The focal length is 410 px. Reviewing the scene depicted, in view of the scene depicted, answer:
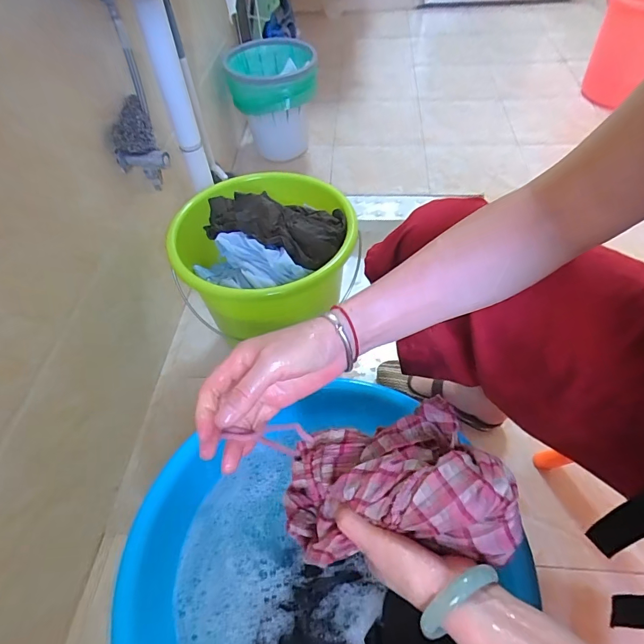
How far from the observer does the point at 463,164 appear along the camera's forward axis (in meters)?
1.256

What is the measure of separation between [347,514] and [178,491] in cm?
36.6

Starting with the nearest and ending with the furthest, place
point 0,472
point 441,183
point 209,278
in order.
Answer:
point 0,472 → point 209,278 → point 441,183

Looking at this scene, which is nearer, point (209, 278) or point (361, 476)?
point (361, 476)

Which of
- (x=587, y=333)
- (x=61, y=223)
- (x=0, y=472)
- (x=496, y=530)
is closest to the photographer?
(x=496, y=530)

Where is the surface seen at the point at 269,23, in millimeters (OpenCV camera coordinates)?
(-173, -974, 1323)

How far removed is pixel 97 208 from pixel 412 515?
64.8 centimetres

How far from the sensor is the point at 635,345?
382 mm

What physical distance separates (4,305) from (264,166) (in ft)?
3.522

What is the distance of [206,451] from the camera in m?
0.332

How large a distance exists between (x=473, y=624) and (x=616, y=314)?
11.52 inches

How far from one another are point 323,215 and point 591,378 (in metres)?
0.449

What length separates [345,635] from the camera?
511mm

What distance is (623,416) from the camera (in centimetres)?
40.9

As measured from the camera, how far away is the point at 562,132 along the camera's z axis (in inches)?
52.43

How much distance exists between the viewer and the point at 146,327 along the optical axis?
2.680 feet

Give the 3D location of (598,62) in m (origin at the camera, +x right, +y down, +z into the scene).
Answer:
(0.972, -0.910, 1.424)

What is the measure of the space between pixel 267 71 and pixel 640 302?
4.005ft

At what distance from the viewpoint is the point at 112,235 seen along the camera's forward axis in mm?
694

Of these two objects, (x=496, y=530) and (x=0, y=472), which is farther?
(x=0, y=472)

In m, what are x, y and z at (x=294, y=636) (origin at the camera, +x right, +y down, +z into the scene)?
(-0.035, 0.401, 0.516)

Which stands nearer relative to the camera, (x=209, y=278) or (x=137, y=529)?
(x=137, y=529)

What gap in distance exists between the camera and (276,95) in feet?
3.591
